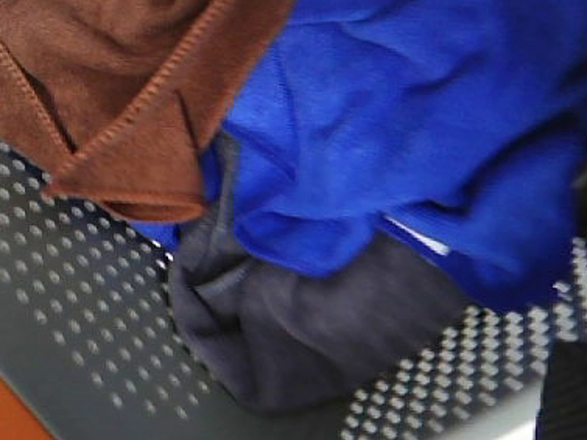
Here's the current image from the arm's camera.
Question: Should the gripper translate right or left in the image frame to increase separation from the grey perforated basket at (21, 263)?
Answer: right

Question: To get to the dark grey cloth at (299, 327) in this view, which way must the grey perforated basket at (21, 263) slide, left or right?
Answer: right

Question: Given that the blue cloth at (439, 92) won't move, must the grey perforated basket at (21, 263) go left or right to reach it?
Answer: right

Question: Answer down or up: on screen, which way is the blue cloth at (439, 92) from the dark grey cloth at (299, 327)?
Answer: up

